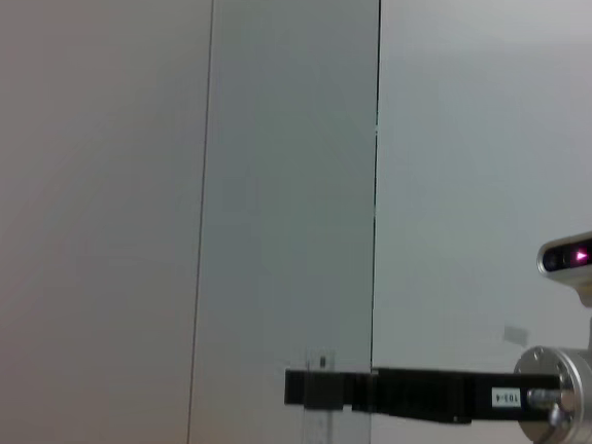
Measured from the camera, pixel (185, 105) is 564 millimeters away.
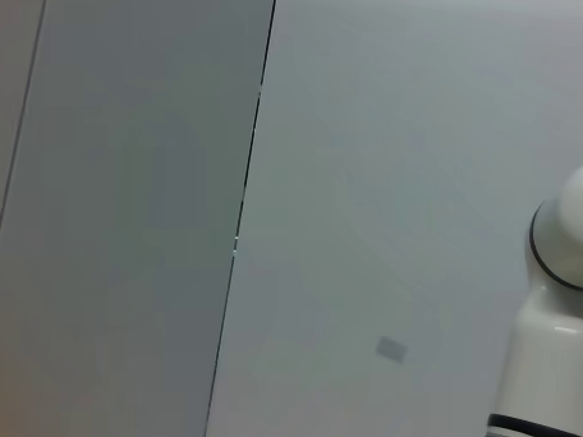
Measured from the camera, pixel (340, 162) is 902 millimeters away.
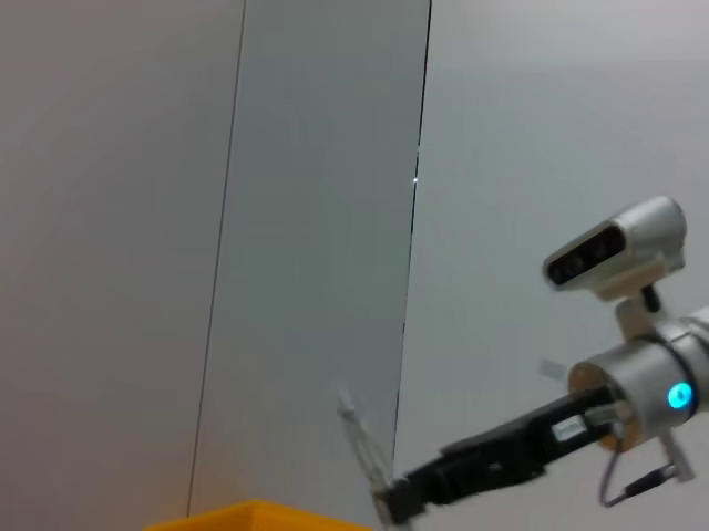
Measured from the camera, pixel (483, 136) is 907 millimeters away.
